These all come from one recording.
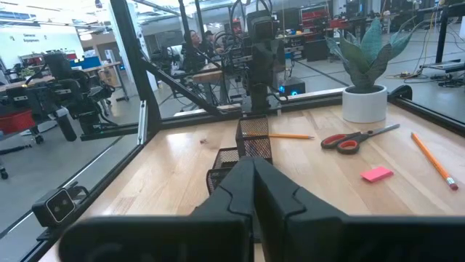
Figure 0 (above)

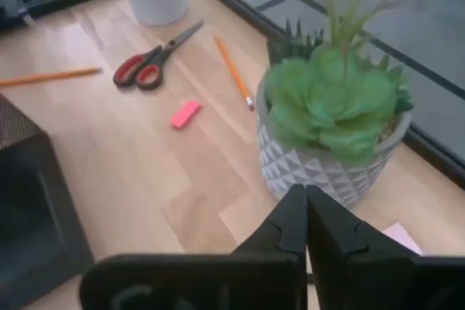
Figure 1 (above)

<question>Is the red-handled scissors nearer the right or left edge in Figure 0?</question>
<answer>right</answer>
